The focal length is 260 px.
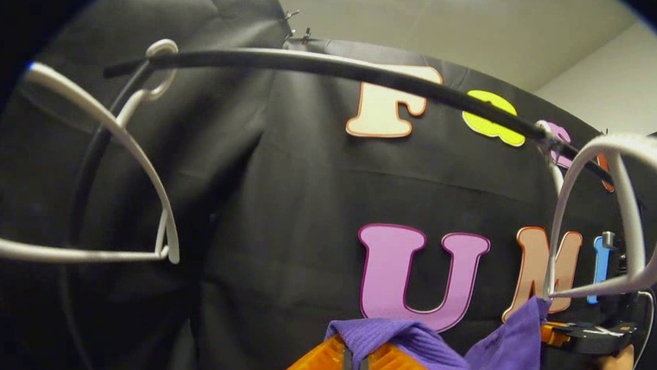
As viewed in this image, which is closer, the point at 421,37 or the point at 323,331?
the point at 323,331

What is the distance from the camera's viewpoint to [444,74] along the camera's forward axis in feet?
2.25

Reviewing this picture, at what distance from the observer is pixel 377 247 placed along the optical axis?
1.591 ft

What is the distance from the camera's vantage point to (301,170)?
0.54m

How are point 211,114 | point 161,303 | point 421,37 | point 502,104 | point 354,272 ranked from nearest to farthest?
point 161,303
point 211,114
point 354,272
point 502,104
point 421,37

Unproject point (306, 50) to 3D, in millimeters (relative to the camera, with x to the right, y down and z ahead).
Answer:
(-85, -517, 734)

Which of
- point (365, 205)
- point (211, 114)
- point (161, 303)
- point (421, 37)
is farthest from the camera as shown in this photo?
point (421, 37)

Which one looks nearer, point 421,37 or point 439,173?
point 439,173

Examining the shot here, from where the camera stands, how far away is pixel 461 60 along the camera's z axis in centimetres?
155.1

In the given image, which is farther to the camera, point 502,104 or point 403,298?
point 502,104

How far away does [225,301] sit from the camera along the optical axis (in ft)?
1.38

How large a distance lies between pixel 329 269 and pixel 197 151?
0.35 meters

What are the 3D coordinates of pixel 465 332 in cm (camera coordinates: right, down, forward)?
(31.4, 38.4, 42.2)

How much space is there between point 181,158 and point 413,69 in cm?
64.7

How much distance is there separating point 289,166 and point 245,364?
1.613 ft

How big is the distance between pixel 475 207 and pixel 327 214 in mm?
342

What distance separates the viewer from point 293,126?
57.3cm

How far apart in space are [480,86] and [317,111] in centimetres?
56.1

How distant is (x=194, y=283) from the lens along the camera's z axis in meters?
0.42

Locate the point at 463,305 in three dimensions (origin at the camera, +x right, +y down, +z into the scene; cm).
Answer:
(30.3, 30.3, 44.5)

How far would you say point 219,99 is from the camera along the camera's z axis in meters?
0.43

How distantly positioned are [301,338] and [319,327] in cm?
4.7

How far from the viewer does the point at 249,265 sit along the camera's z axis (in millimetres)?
449
